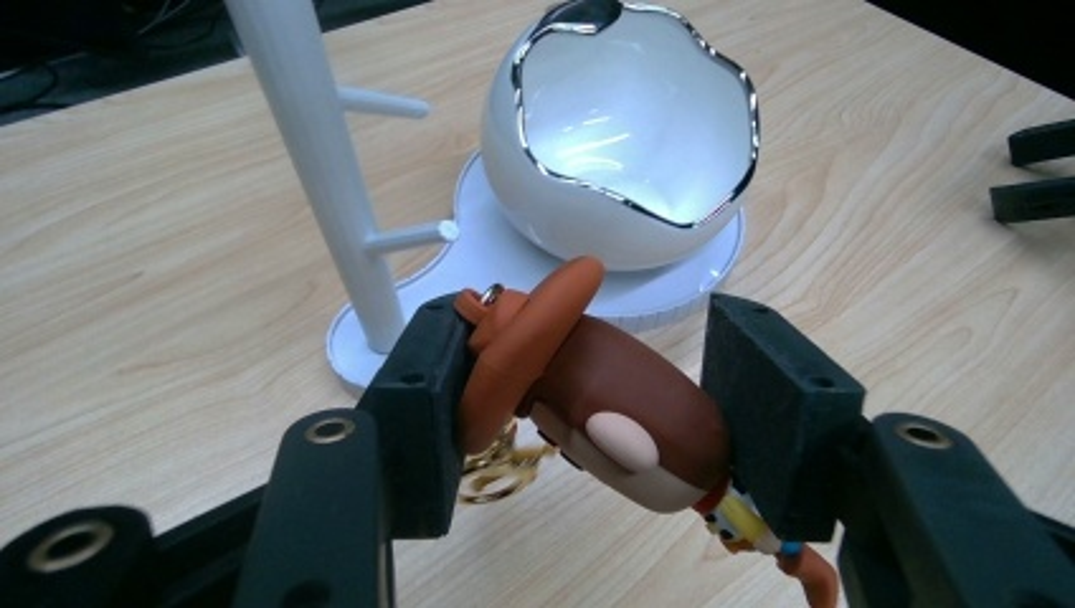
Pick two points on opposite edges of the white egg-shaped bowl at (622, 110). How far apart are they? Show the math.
Physical size ≈ 12.8 cm
Opposite edges: (487, 103), (754, 166)
Size in the image = sqrt((754 - 487)^2 + (166 - 103)^2) = 274 px
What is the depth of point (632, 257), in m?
0.245
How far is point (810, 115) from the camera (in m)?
0.399
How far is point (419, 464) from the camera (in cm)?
7.5
